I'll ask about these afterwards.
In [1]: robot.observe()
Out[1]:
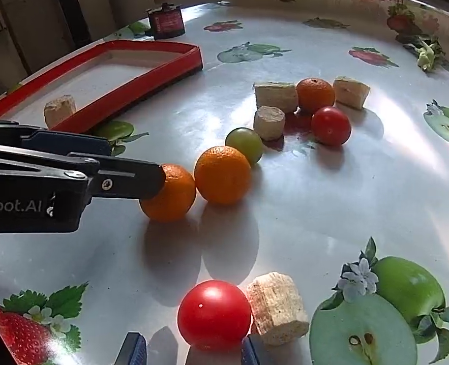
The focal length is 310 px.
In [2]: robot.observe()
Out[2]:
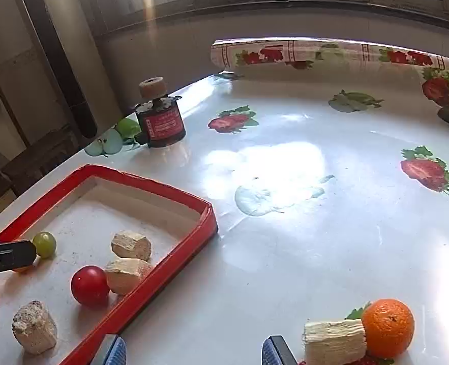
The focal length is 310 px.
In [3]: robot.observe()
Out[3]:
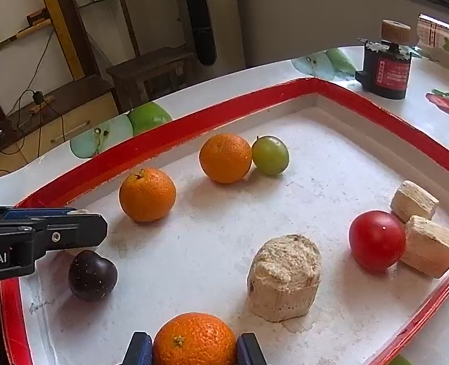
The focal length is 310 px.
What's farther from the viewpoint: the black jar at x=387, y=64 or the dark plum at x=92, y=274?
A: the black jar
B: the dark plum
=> A
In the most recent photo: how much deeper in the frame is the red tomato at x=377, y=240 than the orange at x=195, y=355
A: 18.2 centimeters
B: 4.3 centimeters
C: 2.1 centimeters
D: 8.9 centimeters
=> B
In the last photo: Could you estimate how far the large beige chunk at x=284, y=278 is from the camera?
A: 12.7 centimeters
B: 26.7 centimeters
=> A
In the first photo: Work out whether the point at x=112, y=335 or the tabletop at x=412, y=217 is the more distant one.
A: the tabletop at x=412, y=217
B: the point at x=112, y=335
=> A
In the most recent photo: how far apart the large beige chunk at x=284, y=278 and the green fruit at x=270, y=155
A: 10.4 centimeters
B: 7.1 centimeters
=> A
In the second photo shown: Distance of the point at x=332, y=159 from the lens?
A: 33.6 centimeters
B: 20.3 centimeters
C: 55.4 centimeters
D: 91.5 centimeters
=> A
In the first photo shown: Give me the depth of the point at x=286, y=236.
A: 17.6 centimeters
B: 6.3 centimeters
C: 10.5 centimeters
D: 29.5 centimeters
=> A
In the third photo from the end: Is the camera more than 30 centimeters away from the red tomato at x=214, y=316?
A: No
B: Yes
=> A
